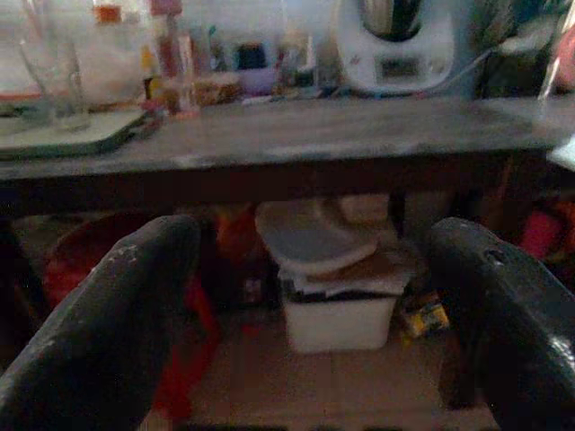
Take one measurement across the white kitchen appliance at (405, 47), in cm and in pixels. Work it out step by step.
Physical span ≈ 28.7 cm
Edge pixels: (337, 47), (455, 47)
Span in the image = 455 − 337 = 118 px
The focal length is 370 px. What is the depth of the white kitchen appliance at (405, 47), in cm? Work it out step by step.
Depth = focal length × physical span / span in the image = 370 × 28.7 / 118 = 90.0 cm
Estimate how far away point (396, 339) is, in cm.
109.0
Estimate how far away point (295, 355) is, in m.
1.056
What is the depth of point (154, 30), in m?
0.754
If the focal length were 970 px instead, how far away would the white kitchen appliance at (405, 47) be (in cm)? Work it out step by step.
Depth = focal length × physical span / span in the image = 970 × 28.7 / 118 = 235.9 cm
